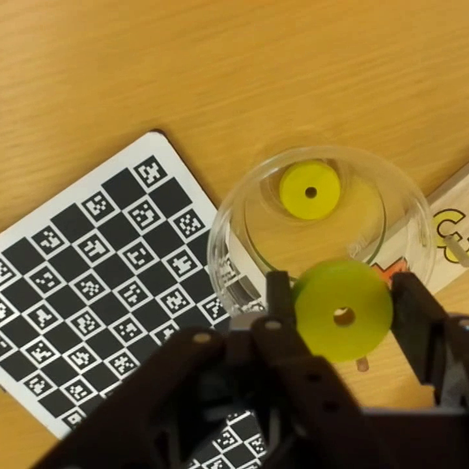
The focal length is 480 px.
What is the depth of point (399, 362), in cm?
35.6
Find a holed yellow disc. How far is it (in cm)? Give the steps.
Location: (339, 290)
Edge pixels: (337, 260), (350, 360)
Span in the image = √((350 - 337)² + (360 - 260)²) = 101 px
Physical span ≈ 3.6 cm
Distance = focal length × physical span / span in the image = 480 × 3.6 / 101 = 17.1 cm
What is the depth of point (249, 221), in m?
0.310
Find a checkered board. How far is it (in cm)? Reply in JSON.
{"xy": [67, 298], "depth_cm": 31.6}
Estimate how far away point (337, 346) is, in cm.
16.6
